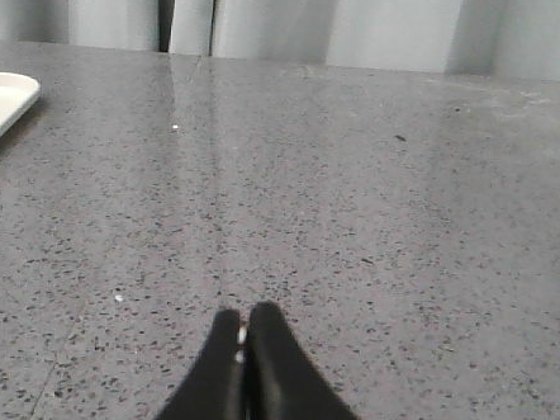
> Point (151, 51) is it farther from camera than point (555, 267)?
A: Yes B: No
A
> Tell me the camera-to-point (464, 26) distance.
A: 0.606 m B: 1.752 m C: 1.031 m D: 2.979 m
A
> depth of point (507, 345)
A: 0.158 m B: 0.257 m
B
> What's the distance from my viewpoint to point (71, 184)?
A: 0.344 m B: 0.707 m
A
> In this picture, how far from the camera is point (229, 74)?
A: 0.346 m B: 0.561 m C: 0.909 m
B
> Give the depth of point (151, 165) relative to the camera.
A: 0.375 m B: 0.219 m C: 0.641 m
A
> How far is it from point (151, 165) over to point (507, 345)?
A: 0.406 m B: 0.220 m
B
